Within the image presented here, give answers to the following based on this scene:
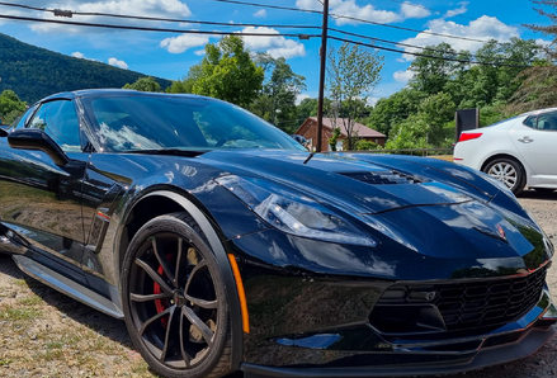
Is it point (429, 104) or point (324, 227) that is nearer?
point (324, 227)

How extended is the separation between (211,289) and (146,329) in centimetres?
42

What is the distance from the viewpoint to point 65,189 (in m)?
2.92

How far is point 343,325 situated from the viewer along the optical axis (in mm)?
1921

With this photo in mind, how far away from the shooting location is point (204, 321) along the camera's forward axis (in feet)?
7.17

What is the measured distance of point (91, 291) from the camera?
8.96ft

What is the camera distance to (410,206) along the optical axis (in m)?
2.22

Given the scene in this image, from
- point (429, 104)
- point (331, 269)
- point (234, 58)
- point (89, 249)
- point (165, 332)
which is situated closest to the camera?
point (331, 269)

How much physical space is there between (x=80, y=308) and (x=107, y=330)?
479 mm

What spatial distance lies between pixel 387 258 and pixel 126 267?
1166 millimetres

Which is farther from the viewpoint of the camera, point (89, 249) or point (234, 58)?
point (234, 58)

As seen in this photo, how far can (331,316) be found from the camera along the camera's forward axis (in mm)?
1921

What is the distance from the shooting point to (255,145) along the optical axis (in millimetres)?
3227

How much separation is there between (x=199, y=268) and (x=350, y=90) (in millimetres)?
34164

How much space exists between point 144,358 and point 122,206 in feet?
2.26

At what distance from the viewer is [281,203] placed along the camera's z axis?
2069mm

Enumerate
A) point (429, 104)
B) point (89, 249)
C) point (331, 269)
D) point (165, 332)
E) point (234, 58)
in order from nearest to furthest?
point (331, 269) < point (165, 332) < point (89, 249) < point (234, 58) < point (429, 104)

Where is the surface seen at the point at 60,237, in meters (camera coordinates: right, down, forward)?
(-1.21, 0.27, 2.99)

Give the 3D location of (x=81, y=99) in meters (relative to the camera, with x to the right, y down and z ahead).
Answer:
(-1.18, -0.54, 3.28)

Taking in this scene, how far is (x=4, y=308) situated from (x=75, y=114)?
4.09 ft

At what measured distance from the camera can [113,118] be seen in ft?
10.1

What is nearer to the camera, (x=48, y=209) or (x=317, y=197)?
(x=317, y=197)

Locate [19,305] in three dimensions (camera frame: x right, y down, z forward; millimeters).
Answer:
(-1603, 719, 3310)
